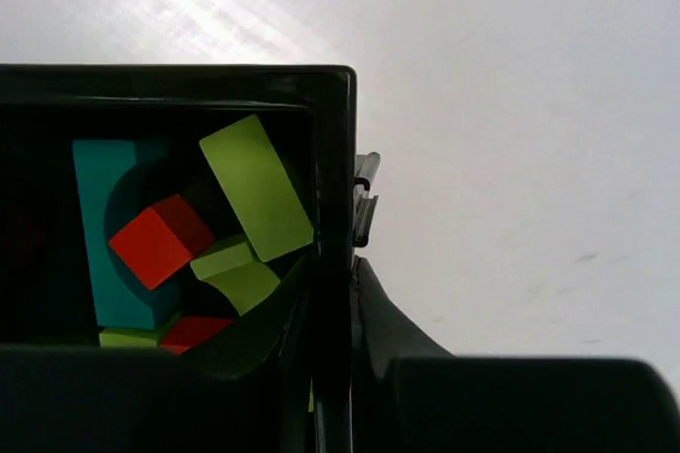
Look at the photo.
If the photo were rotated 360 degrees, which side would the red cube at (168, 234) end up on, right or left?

left

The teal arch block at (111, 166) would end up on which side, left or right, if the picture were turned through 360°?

left

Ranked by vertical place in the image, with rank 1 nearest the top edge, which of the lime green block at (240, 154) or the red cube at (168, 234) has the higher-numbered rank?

the red cube

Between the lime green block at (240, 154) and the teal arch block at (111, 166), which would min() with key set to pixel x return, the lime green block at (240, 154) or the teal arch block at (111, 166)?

the teal arch block

